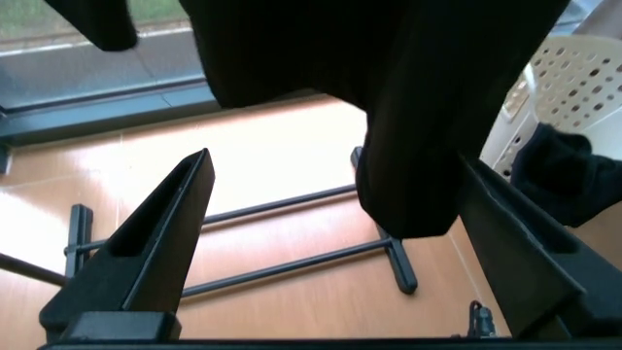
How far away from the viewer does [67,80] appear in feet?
3.01

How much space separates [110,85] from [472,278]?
45.38 inches

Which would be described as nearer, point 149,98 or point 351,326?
point 351,326

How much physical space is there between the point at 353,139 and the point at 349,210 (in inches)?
9.60

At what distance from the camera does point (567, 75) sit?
83.6 cm

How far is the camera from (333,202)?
34.53 inches

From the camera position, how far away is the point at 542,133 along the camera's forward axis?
580 mm

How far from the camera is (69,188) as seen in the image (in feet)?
2.94

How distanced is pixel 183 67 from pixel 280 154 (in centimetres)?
39.7

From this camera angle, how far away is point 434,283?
2.541 feet

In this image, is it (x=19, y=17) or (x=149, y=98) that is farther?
(x=149, y=98)

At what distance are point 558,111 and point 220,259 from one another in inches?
40.05

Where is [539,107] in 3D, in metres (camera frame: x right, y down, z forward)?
(0.668, -0.198, 0.907)

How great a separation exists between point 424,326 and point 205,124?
0.83 metres

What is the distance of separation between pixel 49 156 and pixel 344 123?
2.978ft

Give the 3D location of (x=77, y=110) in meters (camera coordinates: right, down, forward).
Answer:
(-0.701, -0.200, 0.957)

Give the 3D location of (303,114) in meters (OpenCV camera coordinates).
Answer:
(-0.015, -0.201, 1.036)

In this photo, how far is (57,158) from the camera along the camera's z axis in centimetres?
94.7

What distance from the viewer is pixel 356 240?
821mm

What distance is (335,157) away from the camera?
0.95 meters

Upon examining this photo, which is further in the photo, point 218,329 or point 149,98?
point 149,98
